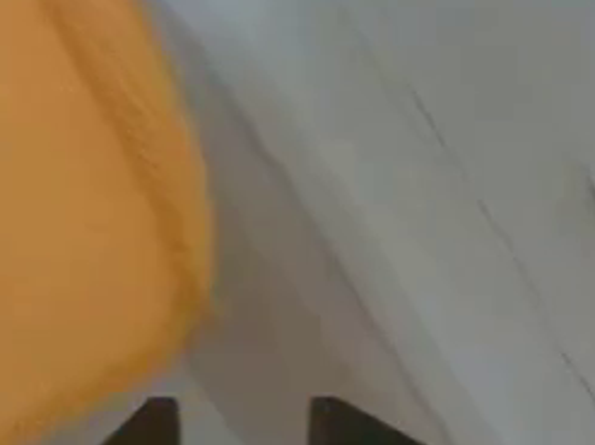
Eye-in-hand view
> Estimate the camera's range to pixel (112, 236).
Approximately 13.8 centimeters
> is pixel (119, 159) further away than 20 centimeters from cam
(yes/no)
No
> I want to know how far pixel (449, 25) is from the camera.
Approximately 15.6 centimeters
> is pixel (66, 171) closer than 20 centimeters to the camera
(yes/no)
Yes
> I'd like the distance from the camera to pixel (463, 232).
Approximately 15.9 centimeters
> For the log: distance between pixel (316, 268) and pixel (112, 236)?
Approximately 3.9 centimeters
